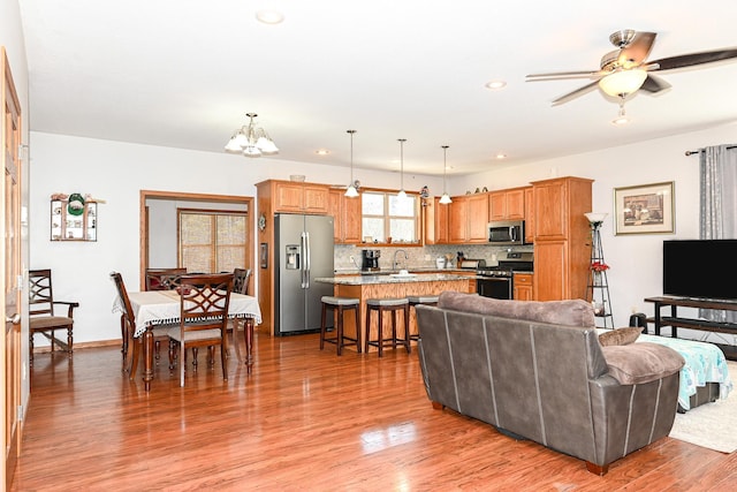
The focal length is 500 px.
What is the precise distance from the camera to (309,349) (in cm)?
606

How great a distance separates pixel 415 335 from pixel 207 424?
322 cm

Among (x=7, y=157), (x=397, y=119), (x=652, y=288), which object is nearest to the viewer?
(x=7, y=157)

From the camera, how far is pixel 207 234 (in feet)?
32.4

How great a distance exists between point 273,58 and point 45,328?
3.68m

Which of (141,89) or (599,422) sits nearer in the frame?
(599,422)

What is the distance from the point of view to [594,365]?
8.40 ft

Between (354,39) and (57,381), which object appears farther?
(57,381)

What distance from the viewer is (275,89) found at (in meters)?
4.46

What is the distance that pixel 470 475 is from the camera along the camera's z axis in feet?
8.75

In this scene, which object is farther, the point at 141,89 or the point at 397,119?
the point at 397,119

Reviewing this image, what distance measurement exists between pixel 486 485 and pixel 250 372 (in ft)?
9.54

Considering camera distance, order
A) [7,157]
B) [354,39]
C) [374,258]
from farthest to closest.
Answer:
[374,258]
[354,39]
[7,157]

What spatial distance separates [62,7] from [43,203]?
383cm

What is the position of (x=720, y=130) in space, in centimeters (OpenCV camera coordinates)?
(422, -138, 598)

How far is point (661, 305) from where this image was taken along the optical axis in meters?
5.98

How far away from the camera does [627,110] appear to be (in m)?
5.27

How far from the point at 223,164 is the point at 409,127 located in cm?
300

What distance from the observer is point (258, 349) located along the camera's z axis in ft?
19.9

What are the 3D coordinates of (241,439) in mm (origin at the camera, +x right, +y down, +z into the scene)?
(-815, 1239, 3189)

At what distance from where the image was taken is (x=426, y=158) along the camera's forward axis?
782 centimetres

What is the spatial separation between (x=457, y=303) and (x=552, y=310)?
29.8 inches

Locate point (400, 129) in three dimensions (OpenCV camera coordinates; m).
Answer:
(0.38, -1.40, 5.98)
